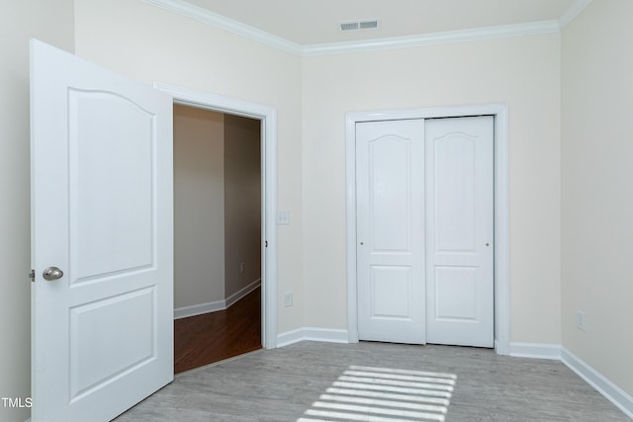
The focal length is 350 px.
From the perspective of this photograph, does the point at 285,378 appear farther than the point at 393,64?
No

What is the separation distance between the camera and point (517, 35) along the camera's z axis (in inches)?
114

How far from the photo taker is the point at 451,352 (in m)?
3.01

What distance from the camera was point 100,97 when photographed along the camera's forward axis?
6.48ft

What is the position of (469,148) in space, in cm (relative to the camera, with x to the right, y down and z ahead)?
(133, -54, 308)

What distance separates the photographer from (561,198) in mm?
2842

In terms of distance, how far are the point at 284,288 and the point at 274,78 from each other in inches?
74.0

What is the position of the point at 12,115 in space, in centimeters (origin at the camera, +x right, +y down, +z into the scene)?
(-157, -49, 183)

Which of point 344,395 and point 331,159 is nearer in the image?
point 344,395

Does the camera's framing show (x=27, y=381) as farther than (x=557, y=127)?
No

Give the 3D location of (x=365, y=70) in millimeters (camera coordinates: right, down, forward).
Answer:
(443, -1271, 3211)

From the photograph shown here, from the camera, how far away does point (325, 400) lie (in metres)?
2.25

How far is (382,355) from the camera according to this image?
117 inches

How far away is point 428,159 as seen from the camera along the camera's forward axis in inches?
125

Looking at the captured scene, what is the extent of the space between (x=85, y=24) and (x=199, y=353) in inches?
101

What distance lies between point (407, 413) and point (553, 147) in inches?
91.5

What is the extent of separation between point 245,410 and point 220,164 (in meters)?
2.93

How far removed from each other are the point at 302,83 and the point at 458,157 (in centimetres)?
157

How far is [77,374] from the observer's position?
1.86 m

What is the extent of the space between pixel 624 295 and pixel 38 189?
3.27m

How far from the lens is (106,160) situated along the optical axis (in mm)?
2006

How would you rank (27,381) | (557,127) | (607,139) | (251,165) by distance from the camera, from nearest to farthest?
1. (27,381)
2. (607,139)
3. (557,127)
4. (251,165)

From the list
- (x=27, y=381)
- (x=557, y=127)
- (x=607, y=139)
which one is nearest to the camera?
(x=27, y=381)
